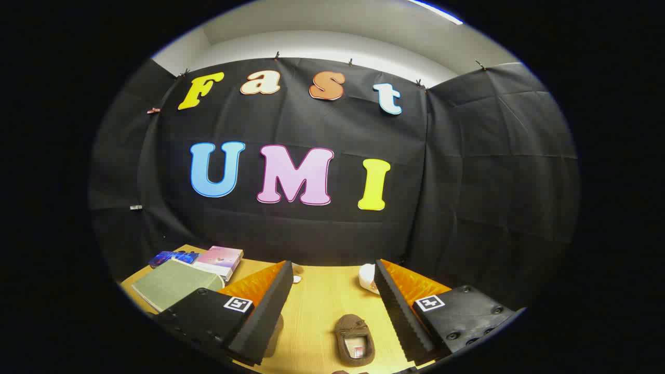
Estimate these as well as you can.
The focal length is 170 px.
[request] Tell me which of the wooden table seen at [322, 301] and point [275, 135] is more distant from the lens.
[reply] It would be point [275, 135].
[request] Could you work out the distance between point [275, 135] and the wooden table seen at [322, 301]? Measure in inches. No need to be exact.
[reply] My estimate is 34 in.
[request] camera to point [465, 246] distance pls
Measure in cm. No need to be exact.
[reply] Approximately 65 cm.
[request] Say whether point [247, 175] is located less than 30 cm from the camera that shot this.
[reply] Nope
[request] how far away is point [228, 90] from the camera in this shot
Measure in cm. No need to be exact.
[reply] About 66 cm.
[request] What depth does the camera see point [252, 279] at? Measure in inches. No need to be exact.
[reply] About 4 in from the camera.
